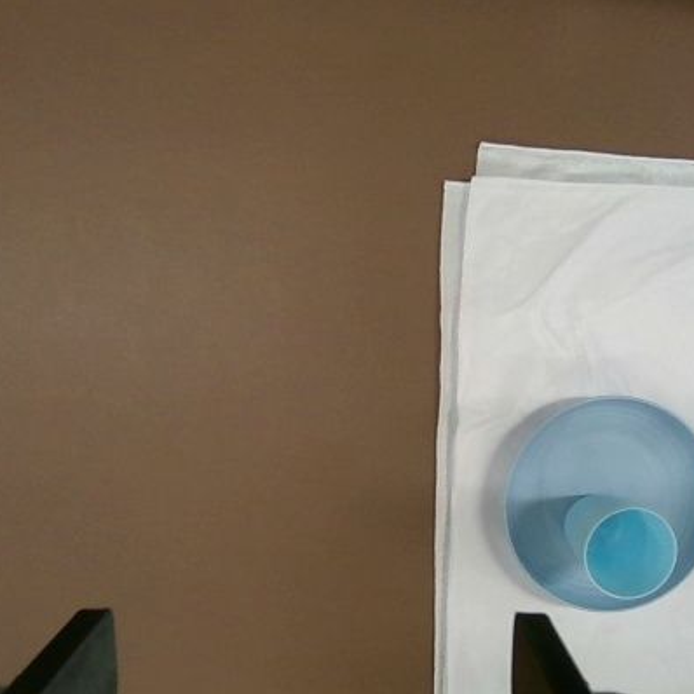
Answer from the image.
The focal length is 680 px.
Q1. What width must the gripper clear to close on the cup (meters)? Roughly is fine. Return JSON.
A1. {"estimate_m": 0.09}

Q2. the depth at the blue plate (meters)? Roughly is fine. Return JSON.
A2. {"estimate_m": 0.62}

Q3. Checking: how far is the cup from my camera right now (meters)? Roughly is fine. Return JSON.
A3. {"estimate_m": 0.59}

